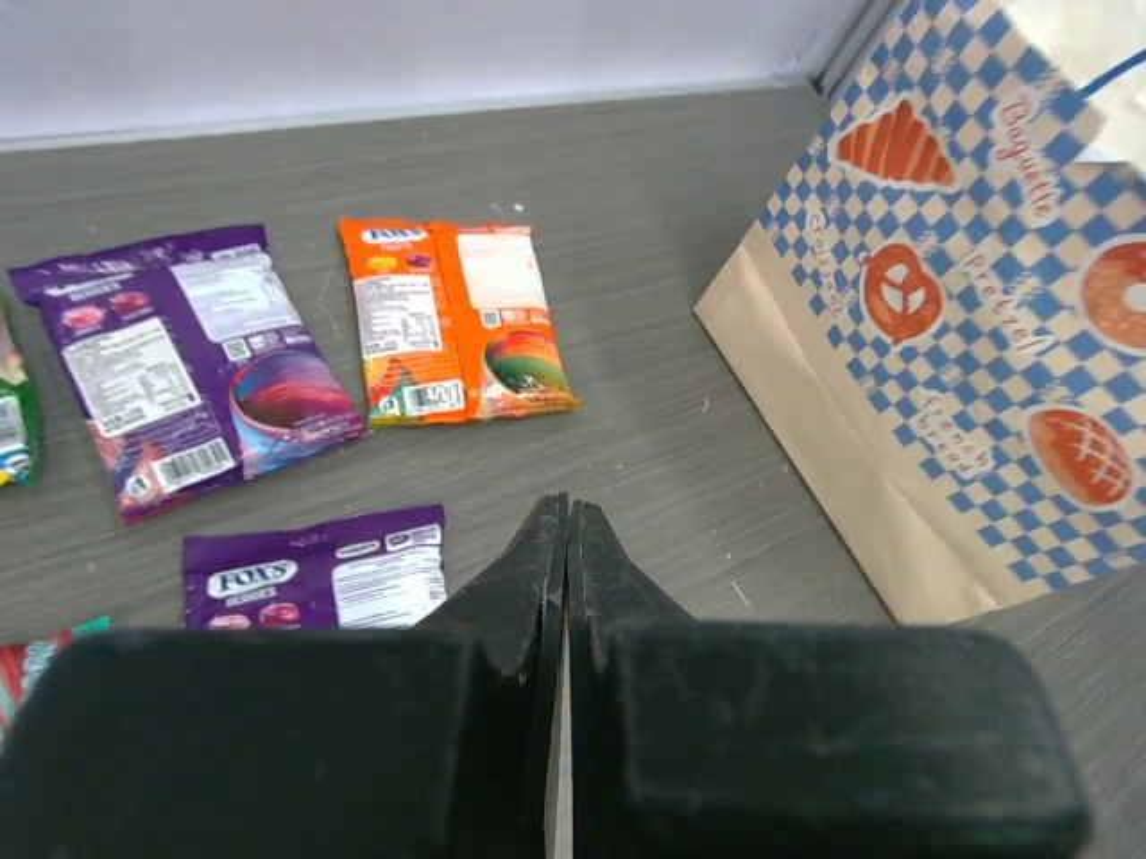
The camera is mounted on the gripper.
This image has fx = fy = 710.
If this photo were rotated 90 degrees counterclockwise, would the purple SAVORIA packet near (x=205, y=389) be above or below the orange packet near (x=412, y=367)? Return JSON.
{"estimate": "below"}
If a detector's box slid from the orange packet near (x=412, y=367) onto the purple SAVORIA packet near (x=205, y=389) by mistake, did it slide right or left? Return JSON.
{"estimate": "left"}
